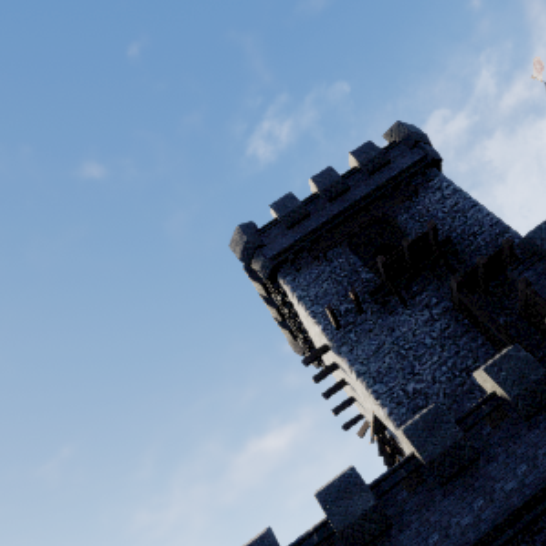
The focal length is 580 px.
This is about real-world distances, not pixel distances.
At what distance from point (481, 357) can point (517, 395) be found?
6.94 m

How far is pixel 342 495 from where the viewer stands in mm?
15970

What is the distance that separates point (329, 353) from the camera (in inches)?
1096

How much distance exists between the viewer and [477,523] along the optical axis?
14.9 meters

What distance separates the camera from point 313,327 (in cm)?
2746

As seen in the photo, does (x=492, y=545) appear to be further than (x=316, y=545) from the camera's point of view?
No

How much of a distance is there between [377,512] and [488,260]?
11904 millimetres

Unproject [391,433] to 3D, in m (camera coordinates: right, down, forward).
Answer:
(5.16, 6.78, 24.36)

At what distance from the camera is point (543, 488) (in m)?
14.8

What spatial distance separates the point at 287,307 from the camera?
30.6 m

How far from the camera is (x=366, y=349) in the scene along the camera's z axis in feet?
80.6

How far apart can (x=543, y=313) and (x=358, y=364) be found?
759cm

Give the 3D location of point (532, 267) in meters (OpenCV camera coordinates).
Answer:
(10.09, -0.20, 21.63)

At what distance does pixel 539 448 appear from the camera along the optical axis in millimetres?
15415

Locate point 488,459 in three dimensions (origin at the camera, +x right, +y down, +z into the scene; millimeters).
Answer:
(6036, 5140, 15704)

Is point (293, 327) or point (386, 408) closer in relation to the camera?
point (386, 408)

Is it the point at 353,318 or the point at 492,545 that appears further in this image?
the point at 353,318

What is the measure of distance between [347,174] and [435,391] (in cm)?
1273

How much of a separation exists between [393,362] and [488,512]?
9.23 meters

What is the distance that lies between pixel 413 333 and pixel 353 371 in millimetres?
3012

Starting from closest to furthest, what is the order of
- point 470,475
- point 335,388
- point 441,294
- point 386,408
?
1. point 470,475
2. point 386,408
3. point 441,294
4. point 335,388

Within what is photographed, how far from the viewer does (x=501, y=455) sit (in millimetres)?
15641

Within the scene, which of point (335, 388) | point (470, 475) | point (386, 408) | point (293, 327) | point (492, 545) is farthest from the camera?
point (293, 327)
